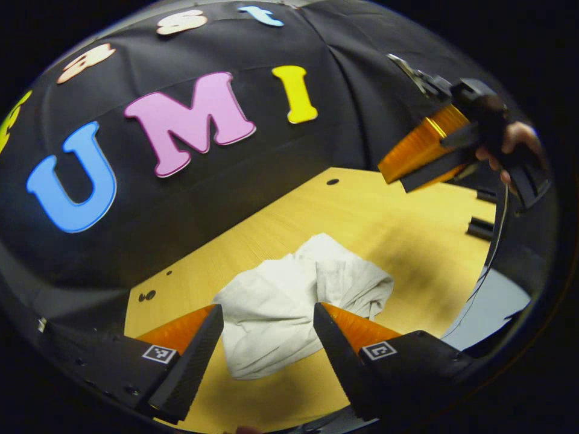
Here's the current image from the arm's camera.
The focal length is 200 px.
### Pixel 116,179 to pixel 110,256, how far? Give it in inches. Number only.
11.9

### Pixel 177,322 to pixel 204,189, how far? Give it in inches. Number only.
19.4

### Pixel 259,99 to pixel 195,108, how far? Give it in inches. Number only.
8.3

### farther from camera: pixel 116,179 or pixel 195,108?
pixel 195,108

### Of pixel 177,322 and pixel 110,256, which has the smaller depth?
pixel 177,322

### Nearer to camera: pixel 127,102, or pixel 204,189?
pixel 127,102

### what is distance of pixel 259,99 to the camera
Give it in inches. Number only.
19.7

